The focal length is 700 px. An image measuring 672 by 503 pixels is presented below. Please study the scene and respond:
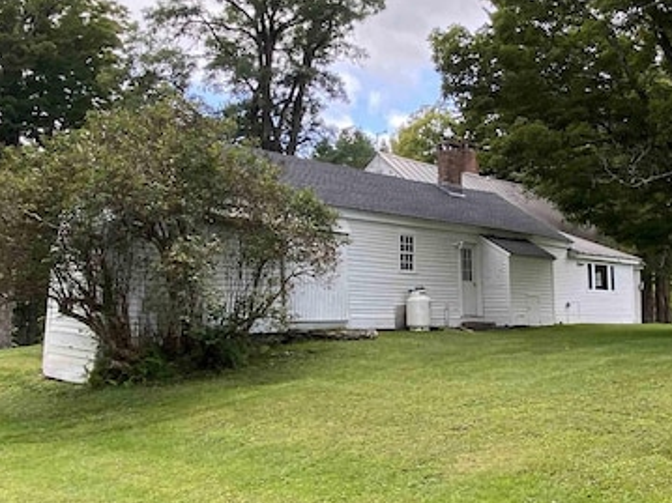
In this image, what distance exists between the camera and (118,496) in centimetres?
591

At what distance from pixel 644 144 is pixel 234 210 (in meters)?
9.20

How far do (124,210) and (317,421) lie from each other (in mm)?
5080

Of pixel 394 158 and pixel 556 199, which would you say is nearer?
pixel 556 199

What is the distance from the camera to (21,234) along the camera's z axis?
1125 centimetres

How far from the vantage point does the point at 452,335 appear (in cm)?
1658

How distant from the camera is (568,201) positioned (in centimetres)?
1645

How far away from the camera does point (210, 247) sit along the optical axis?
11.2 m

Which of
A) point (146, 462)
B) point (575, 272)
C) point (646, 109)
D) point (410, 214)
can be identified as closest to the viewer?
point (146, 462)

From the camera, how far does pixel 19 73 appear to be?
27658 mm

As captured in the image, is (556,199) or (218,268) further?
(556,199)

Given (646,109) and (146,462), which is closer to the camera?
(146,462)

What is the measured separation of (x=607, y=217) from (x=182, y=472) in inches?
522

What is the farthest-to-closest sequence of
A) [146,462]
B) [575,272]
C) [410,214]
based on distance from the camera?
[575,272] > [410,214] > [146,462]

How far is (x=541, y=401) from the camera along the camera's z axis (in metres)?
7.94

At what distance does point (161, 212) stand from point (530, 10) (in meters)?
9.46

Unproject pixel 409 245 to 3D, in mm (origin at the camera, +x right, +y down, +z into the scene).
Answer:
(1958, -156, 18478)

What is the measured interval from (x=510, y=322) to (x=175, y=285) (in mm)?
11887

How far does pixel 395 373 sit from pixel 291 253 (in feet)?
9.62

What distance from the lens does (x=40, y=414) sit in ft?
35.9

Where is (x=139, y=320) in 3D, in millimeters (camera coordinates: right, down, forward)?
(-3403, 1205, 12877)

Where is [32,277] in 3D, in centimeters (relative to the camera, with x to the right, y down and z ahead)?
(-459, 39, 1140)

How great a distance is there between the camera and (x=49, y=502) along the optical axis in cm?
593
